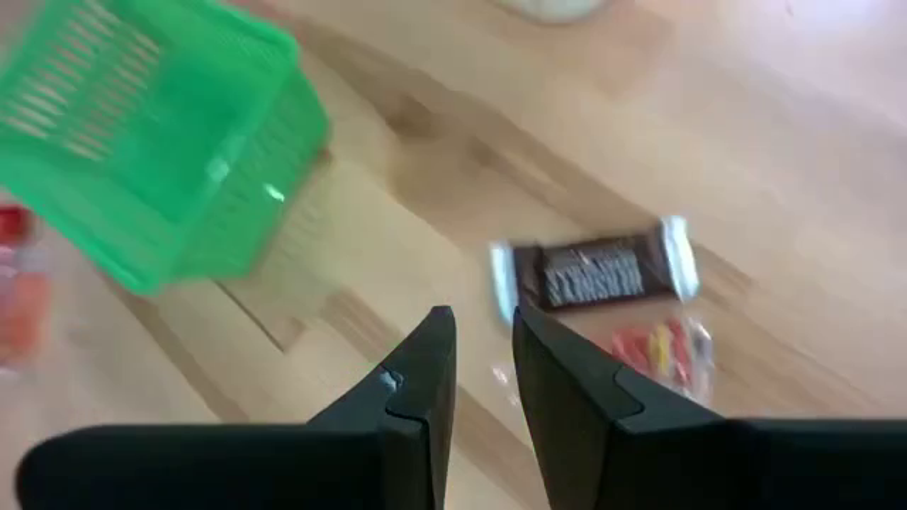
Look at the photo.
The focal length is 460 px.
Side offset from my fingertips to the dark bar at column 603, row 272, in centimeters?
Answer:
right 4.7 centimeters
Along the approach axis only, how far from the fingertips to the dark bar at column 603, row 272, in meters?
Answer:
~0.066 meters
